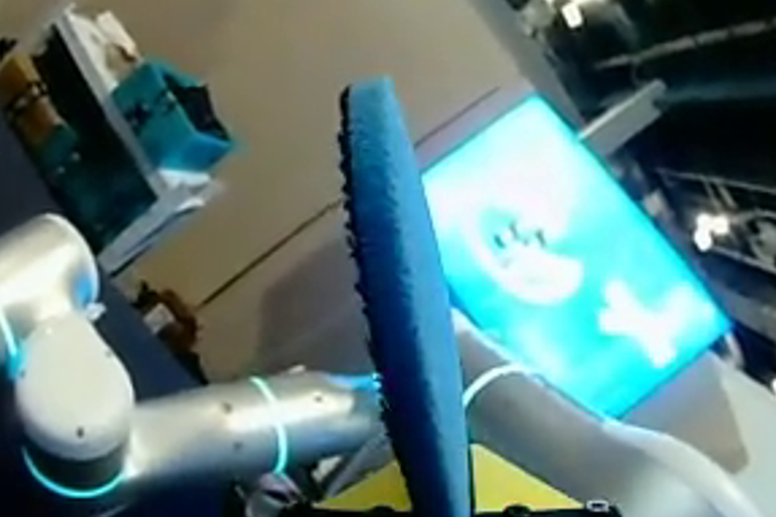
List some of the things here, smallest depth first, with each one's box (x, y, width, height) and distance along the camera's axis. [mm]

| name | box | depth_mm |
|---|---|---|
| teal shoe box | [114, 60, 119, 113] | 1445 |
| metal shelf | [43, 5, 171, 268] | 1539 |
| large display screen | [425, 97, 302, 320] | 1800 |

